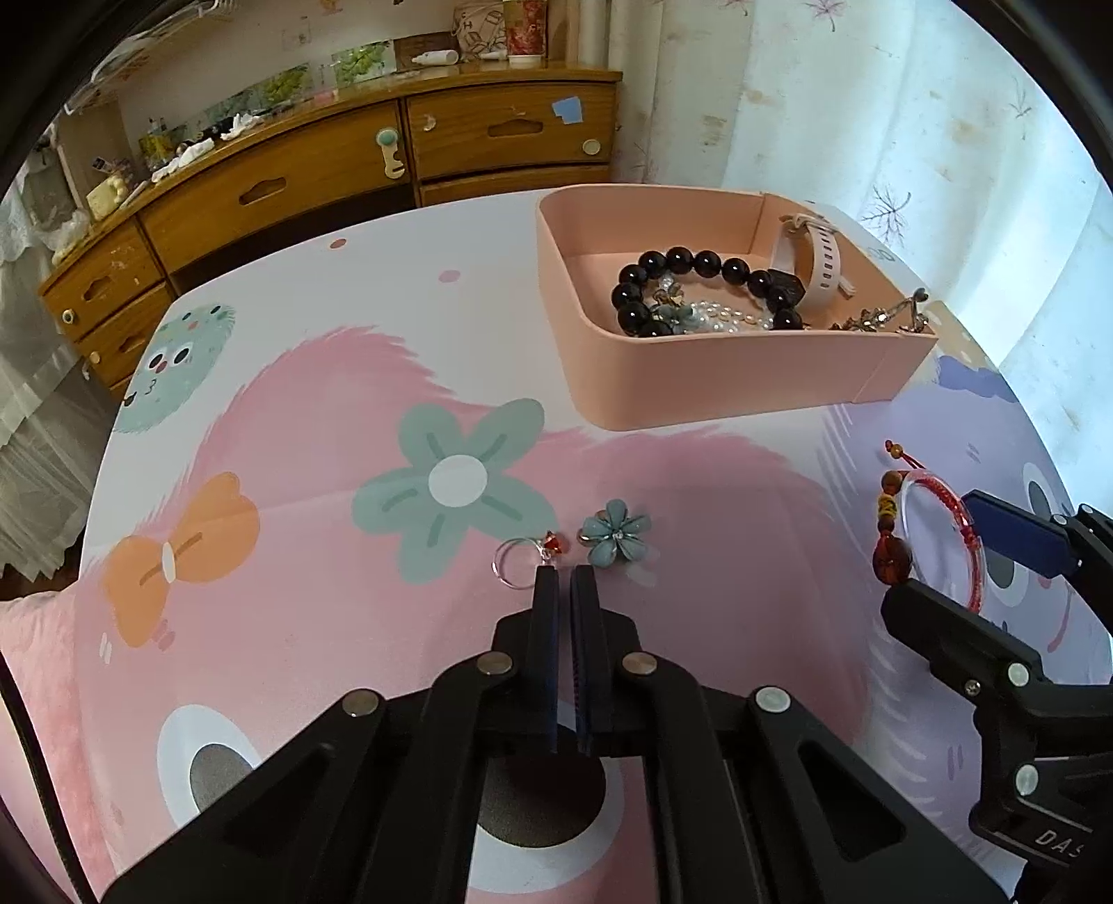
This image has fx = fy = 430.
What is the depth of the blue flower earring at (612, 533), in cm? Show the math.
Physical span ~ 2.4 cm
Edges: (585, 546), (648, 518)
Span in the image = sqrt((648 - 585)**2 + (546 - 518)**2) = 69 px
Distance = focal length * physical span / span in the image = 430 * 2.4 / 69 = 15.0 cm
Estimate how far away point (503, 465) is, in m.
0.152
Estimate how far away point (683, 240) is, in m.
0.221
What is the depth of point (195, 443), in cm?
15.7
